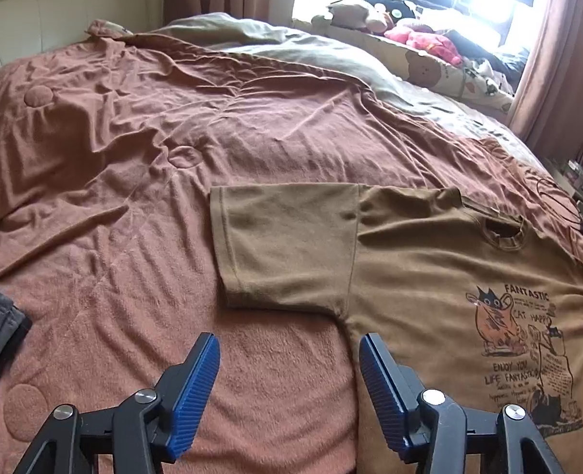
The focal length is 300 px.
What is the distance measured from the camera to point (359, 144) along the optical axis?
1.701 ft

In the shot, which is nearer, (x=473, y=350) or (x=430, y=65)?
(x=473, y=350)

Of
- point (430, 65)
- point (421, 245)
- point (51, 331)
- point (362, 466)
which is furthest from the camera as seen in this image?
point (430, 65)

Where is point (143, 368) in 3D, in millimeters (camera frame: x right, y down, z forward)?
(-116, 101, 194)

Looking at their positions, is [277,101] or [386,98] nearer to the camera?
[277,101]

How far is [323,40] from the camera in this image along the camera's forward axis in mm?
915

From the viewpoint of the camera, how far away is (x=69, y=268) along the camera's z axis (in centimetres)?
24.5

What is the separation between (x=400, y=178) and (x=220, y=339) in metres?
0.379

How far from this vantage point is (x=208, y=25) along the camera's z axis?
703 mm

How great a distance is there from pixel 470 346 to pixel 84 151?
1.839 feet

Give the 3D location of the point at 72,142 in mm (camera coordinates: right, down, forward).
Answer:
(-327, -151, 342)

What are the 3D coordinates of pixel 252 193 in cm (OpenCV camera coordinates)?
(-4.9, -5.6, 37.5)

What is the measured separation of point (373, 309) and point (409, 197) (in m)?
0.206

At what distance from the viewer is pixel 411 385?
7.6cm

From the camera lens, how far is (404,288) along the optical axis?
0.302 meters

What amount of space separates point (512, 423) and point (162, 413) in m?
0.098

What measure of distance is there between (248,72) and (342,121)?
281 mm

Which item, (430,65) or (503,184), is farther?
(430,65)

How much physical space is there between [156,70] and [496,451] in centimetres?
75.8

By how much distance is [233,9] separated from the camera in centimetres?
108.4

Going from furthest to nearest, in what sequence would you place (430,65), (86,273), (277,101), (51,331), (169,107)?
(430,65) > (277,101) > (169,107) > (86,273) > (51,331)

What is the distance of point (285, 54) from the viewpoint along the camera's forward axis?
0.719 meters

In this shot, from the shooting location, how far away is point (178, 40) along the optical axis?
2.015ft
